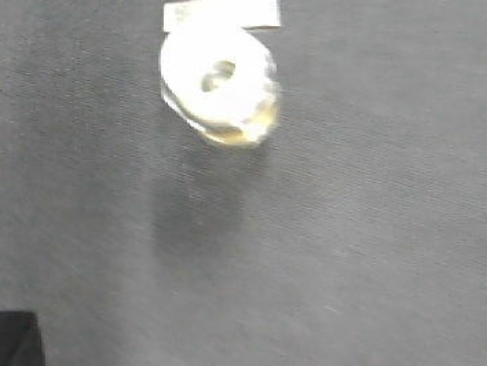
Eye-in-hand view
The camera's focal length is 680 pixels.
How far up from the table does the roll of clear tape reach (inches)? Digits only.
3.8
